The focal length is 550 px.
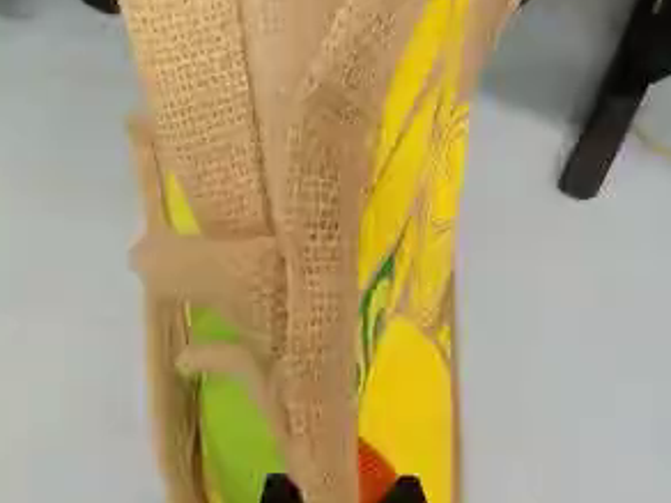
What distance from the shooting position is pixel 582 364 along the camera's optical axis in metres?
1.035

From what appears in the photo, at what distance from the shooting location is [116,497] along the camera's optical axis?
38.97 inches

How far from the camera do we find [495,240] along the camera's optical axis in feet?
3.405

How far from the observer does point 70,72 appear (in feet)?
3.353

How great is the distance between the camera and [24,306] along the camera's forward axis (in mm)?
1001

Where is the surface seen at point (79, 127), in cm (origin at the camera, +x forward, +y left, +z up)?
(101.8, 44.1, 20.5)

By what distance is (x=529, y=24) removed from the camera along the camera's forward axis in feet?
3.471

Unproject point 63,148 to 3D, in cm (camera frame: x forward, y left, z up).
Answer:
(101.6, 47.1, 17.1)

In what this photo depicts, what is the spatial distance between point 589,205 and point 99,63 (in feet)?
2.948

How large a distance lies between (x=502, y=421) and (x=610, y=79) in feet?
2.089

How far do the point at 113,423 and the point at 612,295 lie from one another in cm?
97.2

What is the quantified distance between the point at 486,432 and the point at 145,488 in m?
0.665

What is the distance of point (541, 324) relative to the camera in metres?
1.035

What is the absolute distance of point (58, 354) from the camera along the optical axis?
0.999 metres

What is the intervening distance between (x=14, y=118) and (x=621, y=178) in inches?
42.51

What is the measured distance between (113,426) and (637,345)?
101.1cm

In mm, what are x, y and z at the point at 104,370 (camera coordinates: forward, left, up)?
(1001, 426, -222)

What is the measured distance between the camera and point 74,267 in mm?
1007
